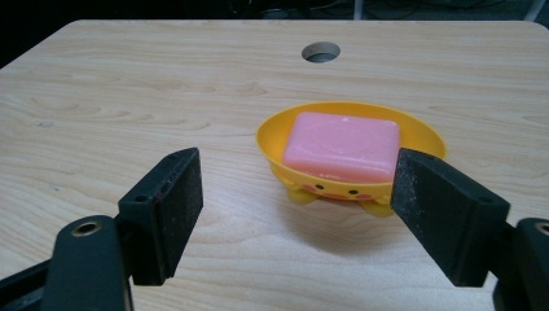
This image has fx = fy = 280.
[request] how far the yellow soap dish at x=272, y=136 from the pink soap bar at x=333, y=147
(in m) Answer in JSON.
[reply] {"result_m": 0.050}
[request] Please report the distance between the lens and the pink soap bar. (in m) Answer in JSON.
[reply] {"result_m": 0.192}
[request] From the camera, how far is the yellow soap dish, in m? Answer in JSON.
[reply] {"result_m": 0.218}
